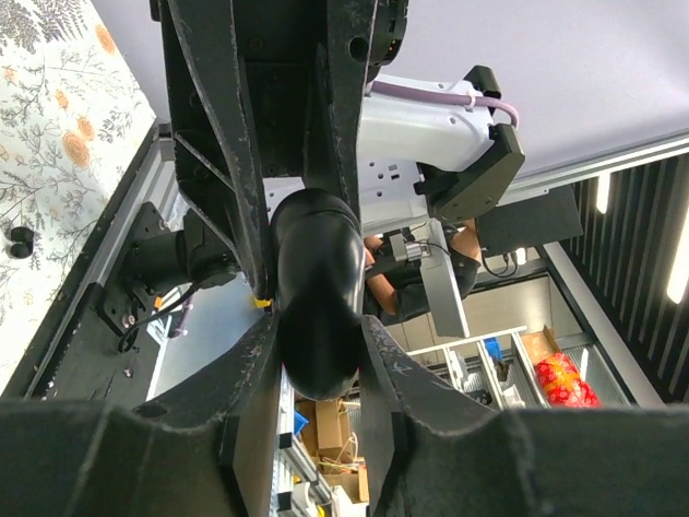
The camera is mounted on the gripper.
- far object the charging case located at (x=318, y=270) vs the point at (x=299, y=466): The point at (x=299, y=466).
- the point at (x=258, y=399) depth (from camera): 9.3 cm.
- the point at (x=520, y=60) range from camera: 74.3 cm.
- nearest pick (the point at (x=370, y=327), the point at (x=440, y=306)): The point at (x=370, y=327).
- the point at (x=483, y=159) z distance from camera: 40.8 cm.
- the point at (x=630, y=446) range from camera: 3.3 cm.
